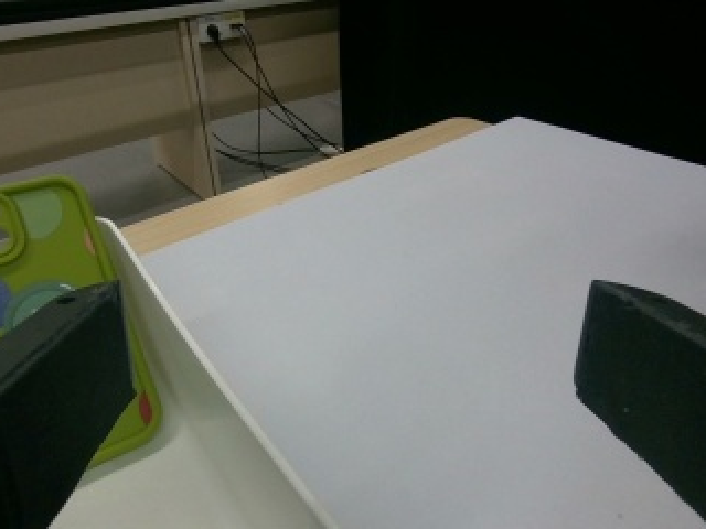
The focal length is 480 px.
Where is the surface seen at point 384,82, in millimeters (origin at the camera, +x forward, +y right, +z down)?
(1490, 97, -564)

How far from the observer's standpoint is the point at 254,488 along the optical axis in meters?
0.168

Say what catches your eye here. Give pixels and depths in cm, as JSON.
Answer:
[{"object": "white bin", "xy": [212, 386], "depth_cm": 16.3}]

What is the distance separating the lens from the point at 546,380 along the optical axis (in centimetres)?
29.2

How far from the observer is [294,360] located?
29.6cm

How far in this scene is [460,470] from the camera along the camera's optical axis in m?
0.239

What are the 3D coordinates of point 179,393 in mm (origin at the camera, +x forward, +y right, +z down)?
(245, -91, 68)

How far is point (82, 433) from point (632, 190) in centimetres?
56.2

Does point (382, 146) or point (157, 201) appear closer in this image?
point (382, 146)

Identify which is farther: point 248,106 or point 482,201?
point 248,106

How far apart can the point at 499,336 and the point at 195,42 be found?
1607 mm

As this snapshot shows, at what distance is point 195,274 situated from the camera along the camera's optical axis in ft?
1.209

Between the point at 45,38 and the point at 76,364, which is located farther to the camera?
the point at 45,38

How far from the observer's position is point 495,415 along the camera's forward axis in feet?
0.880

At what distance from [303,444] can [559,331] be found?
0.188 m

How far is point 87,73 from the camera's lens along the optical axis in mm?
1452

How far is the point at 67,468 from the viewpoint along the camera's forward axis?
0.067 m

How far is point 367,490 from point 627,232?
1.136 ft
